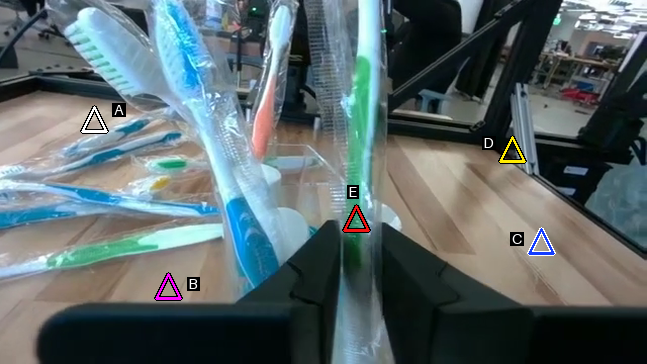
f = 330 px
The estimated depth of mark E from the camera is 9.5 cm.
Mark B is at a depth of 20.8 cm.
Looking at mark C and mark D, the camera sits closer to mark C.
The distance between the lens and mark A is 40.7 cm.
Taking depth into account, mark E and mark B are 16.7 cm apart.
